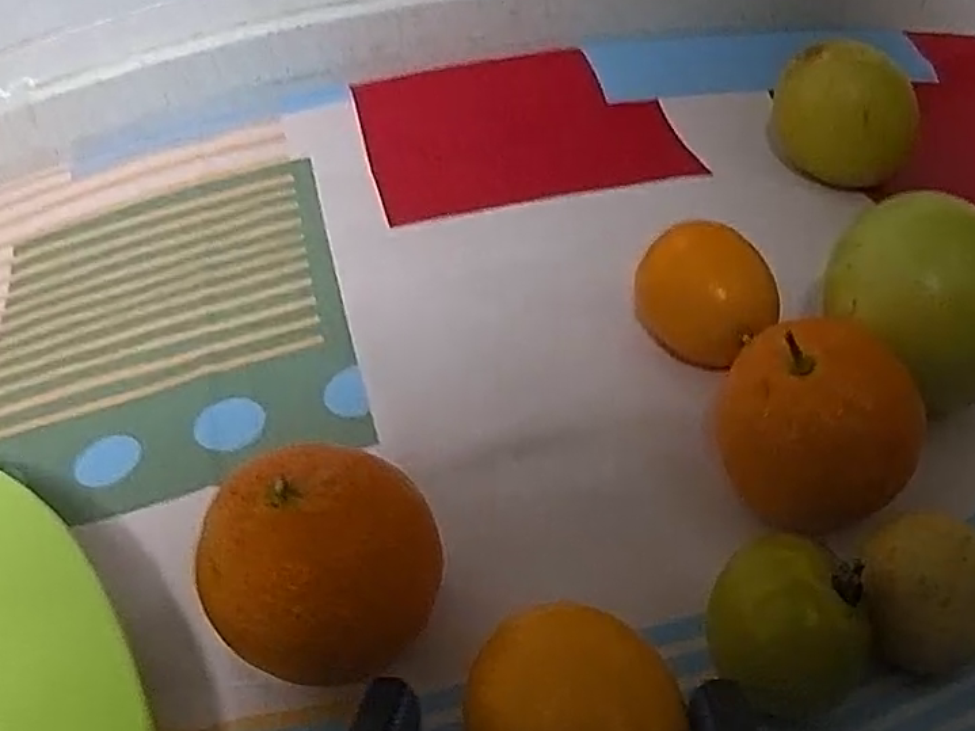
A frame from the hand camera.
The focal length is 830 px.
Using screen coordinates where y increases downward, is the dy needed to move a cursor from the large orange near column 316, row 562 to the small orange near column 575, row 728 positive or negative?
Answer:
positive
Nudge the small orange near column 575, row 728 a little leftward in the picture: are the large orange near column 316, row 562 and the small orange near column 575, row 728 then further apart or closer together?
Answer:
closer together
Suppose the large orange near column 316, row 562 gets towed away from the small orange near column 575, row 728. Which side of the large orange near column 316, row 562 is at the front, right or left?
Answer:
left
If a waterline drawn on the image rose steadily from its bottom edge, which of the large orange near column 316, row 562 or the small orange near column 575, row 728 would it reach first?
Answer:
the small orange
